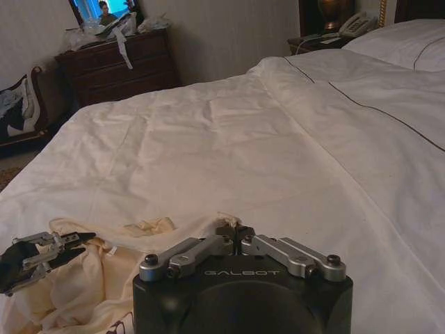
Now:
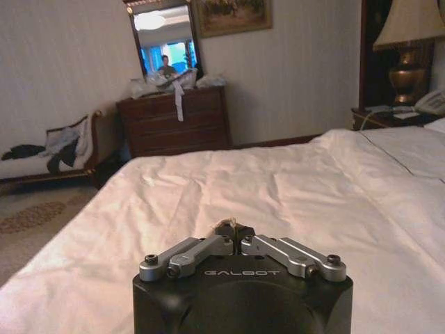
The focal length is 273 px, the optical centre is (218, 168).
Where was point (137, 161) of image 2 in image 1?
[85, 109]
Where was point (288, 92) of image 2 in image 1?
[233, 30]
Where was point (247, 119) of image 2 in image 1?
[195, 62]
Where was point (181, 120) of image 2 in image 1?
[129, 69]
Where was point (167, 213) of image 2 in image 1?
[116, 142]
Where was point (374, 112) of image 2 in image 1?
[305, 41]
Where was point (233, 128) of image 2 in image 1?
[184, 73]
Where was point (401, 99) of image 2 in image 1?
[330, 27]
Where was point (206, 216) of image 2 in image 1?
[150, 139]
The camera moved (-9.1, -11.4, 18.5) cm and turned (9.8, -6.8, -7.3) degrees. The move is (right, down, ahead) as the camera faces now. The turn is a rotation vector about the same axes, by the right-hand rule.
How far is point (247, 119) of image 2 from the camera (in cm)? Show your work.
In image 1: (195, 62)
Lens distortion: small
With the camera's turn undone = (195, 62) rotated by (-9.8, 6.8, 7.3) degrees = (238, 113)
Shift in x = 238 - 247 = -9 px, too small to triangulate
Estimated depth ~ 343.4 cm
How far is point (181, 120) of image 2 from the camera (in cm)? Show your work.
In image 1: (129, 69)
Lens distortion: small
With the camera's turn undone = (129, 69) rotated by (-9.8, 6.8, 7.3) degrees = (176, 114)
Shift in y = 114 - 120 = -6 px, too small to triangulate
Estimated depth ~ 292.1 cm
